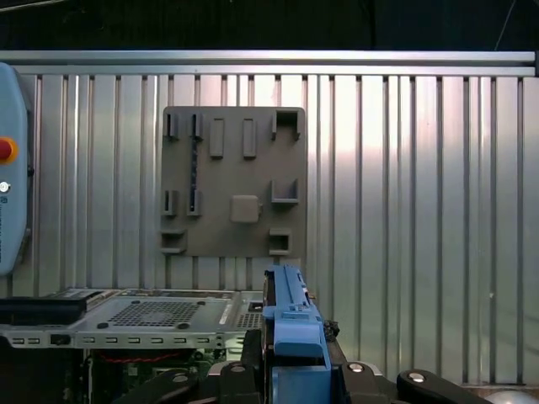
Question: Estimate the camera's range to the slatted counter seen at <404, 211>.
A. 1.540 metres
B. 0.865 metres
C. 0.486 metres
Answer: C.

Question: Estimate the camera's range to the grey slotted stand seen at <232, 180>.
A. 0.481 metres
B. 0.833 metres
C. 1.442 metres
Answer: A.

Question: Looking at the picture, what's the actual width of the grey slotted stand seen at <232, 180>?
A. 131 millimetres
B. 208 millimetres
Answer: B.

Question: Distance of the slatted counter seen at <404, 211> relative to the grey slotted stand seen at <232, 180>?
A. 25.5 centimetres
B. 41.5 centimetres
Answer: A.

